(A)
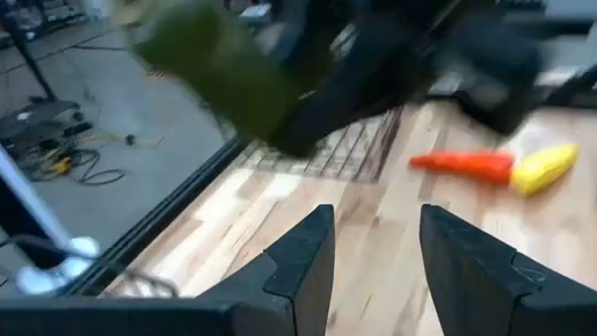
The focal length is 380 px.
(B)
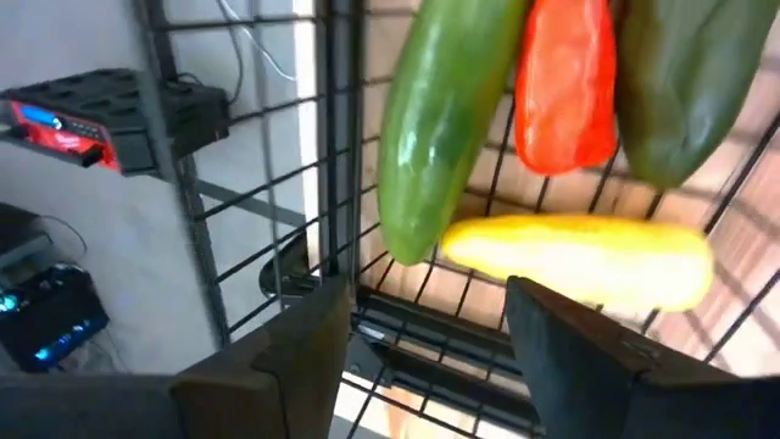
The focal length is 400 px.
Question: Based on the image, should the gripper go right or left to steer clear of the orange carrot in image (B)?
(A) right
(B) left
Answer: B

